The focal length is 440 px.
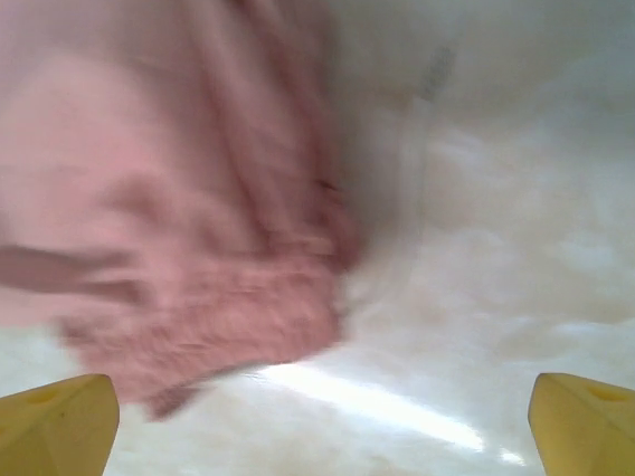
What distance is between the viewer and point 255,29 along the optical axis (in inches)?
6.07

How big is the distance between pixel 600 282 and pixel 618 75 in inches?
3.00

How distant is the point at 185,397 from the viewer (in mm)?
240

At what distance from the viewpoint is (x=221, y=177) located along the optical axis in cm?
15.4

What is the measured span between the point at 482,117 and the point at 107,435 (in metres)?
0.165

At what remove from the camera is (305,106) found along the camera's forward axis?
0.162 metres

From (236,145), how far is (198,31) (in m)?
0.042

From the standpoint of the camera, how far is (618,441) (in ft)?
0.223

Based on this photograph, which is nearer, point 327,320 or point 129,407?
point 327,320

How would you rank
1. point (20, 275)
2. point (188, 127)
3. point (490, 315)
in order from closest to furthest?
1. point (188, 127)
2. point (490, 315)
3. point (20, 275)

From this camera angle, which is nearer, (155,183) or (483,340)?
(155,183)

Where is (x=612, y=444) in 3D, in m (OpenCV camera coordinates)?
(0.047, 0.033, 0.069)

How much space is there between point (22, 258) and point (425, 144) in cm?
19.7

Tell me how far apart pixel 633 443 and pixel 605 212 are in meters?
0.121

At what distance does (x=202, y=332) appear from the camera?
180 mm

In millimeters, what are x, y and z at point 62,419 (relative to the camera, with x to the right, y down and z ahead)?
(-44, 31, 76)

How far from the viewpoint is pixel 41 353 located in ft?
0.968

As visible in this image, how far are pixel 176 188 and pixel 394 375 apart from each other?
12.5 cm

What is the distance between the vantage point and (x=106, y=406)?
0.091 meters

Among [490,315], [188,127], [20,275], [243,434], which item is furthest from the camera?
[243,434]

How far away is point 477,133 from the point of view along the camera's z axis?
0.176 m

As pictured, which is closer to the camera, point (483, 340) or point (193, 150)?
point (193, 150)

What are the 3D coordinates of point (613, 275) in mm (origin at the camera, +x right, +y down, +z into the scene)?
(111, 14, 163)
